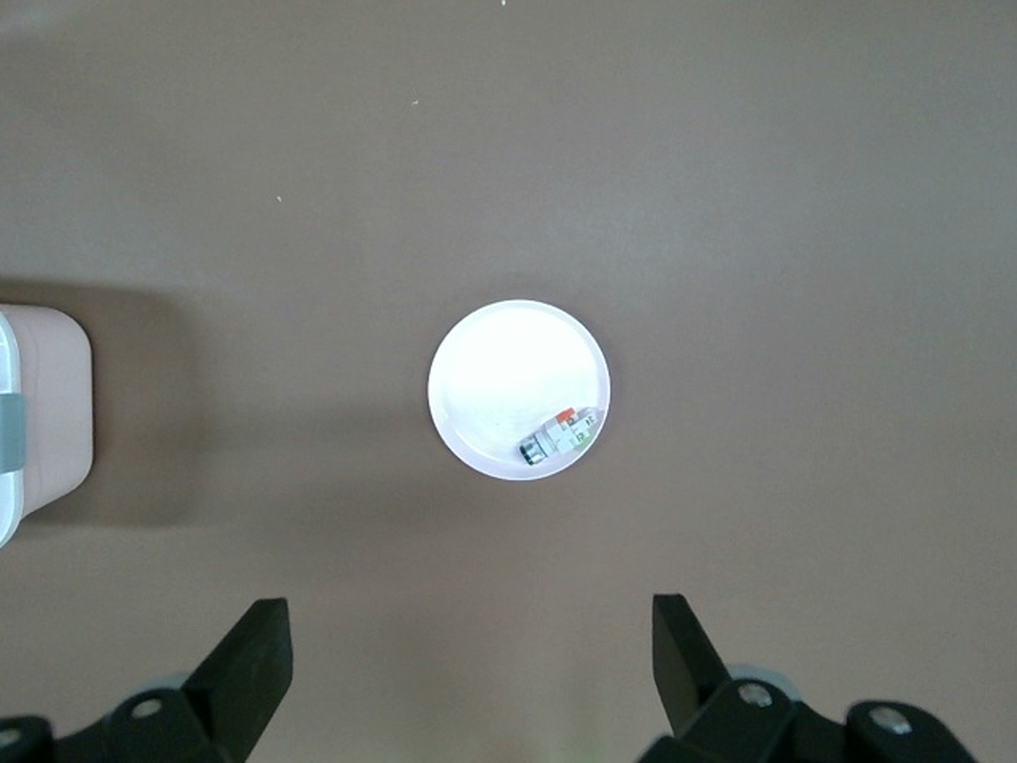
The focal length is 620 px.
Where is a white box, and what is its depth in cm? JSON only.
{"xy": [43, 348], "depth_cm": 55.4}
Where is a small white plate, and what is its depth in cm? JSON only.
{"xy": [517, 364], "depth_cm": 63.3}
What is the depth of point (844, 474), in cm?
64.8
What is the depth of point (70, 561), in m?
0.67
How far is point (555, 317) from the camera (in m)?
0.62
